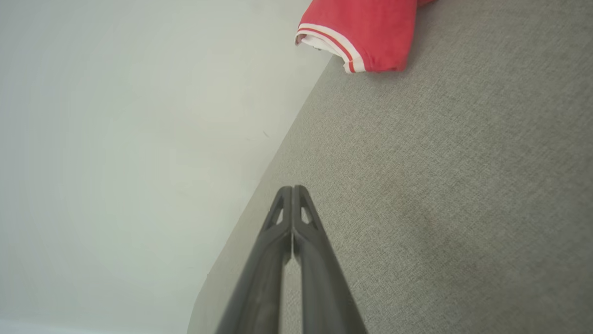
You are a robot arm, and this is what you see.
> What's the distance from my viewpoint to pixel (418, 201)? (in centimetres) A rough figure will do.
16 cm
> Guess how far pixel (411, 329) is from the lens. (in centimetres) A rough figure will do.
13 cm
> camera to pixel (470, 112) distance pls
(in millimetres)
159 mm
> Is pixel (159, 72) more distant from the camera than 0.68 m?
Nope
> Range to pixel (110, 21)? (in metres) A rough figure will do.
0.42 m
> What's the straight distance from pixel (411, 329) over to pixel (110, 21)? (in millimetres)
594 mm
